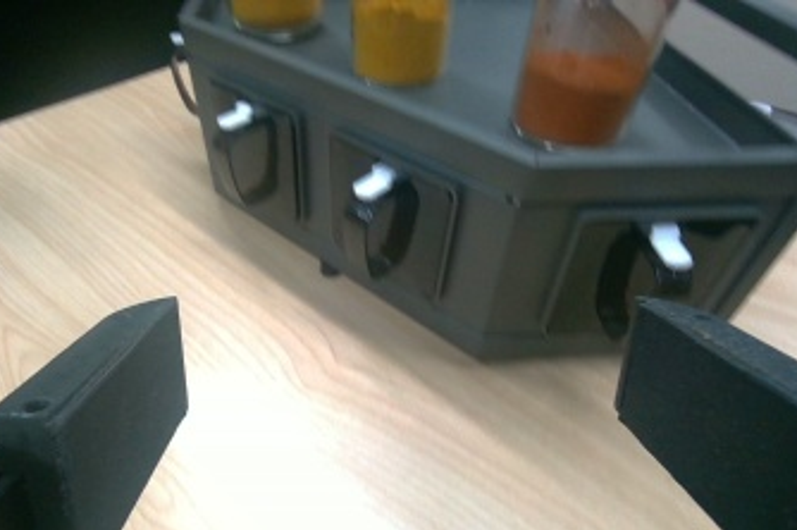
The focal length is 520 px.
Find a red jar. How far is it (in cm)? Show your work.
Position in the image: (583, 72)
Opposite edges: (525, 53), (645, 81)
Apparent size = √((645 − 525)² + (81 − 53)²) = 123 px
Physical size ≈ 5.6 cm
Distance = focal length × physical size / apparent size = 520 × 5.6 / 123 = 23.7 cm
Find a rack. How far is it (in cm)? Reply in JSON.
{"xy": [521, 180], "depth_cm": 22.2}
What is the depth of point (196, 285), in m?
0.370
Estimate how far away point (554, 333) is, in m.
0.291
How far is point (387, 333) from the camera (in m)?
0.340
